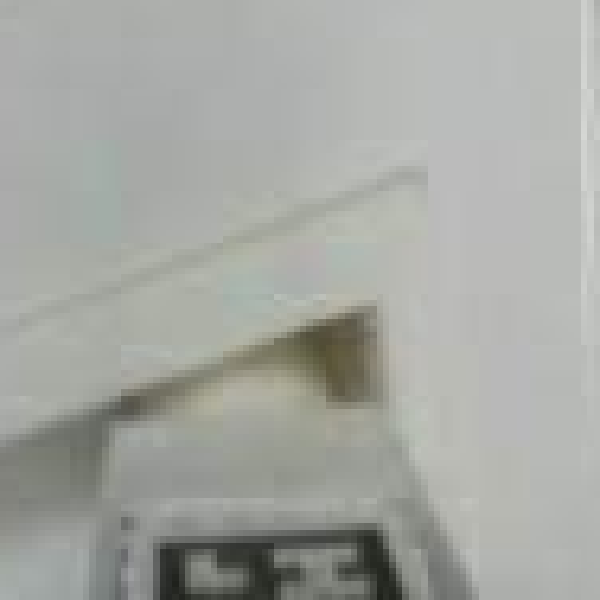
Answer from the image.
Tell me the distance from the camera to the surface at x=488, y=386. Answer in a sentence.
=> The surface at x=488, y=386 has a depth from the camera of 11.8 centimetres.
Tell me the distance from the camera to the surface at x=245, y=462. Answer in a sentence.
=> The surface at x=245, y=462 has a depth from the camera of 9.8 centimetres.
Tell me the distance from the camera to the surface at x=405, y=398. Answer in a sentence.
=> The surface at x=405, y=398 has a depth from the camera of 11.7 centimetres.
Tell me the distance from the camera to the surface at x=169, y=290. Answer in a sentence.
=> The surface at x=169, y=290 has a depth from the camera of 11.2 centimetres.
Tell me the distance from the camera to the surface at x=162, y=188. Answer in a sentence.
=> The surface at x=162, y=188 has a depth from the camera of 11.1 centimetres.
